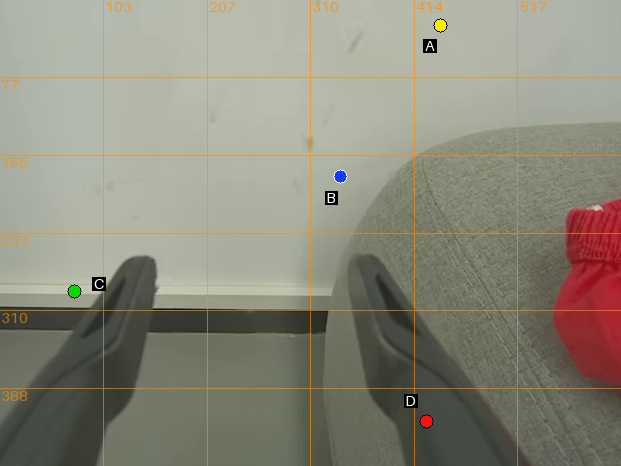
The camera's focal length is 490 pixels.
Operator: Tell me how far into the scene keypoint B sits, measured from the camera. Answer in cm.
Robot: 47.1
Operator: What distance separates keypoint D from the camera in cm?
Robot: 7.4
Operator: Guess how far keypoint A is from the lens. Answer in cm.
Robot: 40.1
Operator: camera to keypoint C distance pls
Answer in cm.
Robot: 51.8
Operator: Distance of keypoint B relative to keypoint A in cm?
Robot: 15.2
